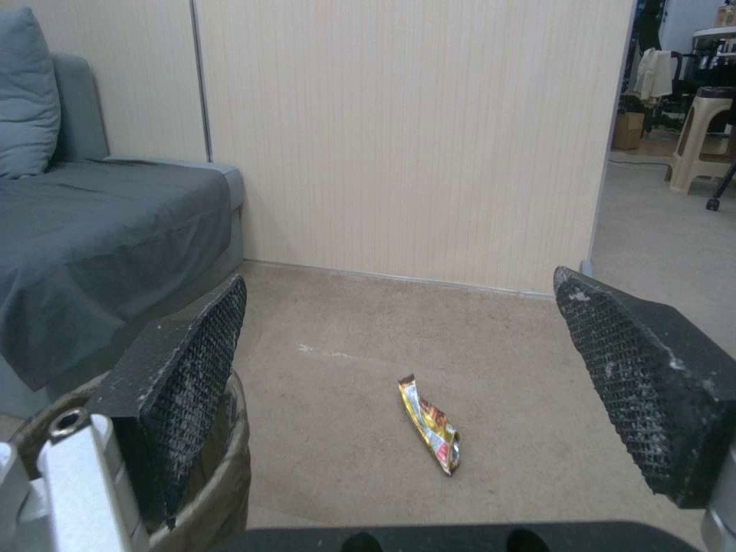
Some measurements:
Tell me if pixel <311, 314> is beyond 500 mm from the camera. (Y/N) Y.
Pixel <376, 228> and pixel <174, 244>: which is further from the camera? Pixel <376, 228>.
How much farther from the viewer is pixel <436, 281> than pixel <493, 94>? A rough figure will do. 221 mm.
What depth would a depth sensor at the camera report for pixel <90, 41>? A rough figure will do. 1336 mm.
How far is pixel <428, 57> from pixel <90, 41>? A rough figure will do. 1213 mm.
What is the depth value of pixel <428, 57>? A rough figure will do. 1124 mm.
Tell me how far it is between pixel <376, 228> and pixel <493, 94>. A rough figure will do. 492 mm.
